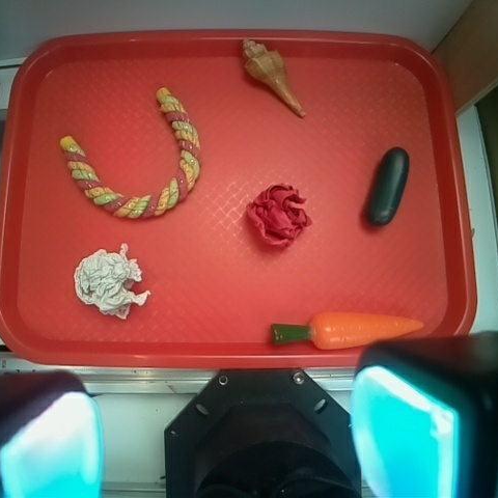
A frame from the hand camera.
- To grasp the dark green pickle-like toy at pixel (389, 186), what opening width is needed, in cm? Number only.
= 2.5
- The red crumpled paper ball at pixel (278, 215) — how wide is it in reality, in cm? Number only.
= 4.2
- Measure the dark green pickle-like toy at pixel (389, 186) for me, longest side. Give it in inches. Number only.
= 2.7
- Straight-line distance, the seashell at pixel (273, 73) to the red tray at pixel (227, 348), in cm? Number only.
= 24.0
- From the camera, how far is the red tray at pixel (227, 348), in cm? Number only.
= 27.7
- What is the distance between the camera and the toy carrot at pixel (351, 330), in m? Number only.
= 0.265
